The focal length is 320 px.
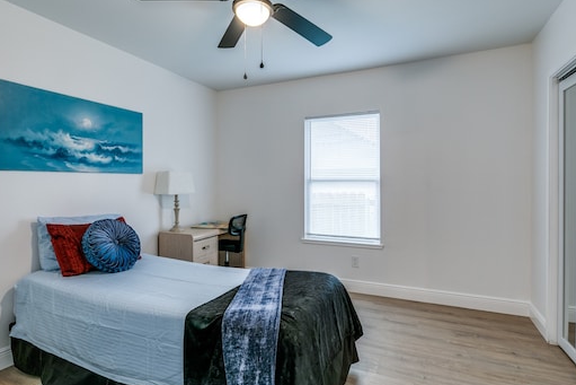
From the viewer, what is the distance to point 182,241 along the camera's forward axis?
3448 millimetres

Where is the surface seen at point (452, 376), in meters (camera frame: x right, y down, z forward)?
(1.11, 1.23, 2.26)

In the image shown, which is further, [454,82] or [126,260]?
[454,82]

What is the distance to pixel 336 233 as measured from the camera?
4.04m

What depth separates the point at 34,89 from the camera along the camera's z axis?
7.89ft

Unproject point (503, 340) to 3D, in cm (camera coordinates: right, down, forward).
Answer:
(176, 121, 275)

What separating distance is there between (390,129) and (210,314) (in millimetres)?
2837

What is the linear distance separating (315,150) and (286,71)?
1017mm

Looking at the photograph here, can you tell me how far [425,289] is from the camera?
3574 mm

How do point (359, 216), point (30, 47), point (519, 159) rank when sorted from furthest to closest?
point (359, 216) > point (519, 159) > point (30, 47)

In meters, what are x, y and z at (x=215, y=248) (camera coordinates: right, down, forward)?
(-0.84, 0.65, 3.76)

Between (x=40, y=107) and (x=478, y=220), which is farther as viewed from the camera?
(x=478, y=220)

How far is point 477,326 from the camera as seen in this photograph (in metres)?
3.00

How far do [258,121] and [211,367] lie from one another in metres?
3.28

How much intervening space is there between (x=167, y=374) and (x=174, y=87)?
3.12 metres

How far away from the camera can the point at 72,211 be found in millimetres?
2719

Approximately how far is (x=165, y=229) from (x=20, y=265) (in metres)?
1.44

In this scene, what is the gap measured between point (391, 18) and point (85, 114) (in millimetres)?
2707

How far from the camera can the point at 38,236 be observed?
2422mm

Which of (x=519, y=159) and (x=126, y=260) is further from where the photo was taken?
(x=519, y=159)

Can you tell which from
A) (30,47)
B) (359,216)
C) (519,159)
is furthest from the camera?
(359,216)

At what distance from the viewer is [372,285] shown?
3783mm

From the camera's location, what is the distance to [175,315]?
67.3 inches
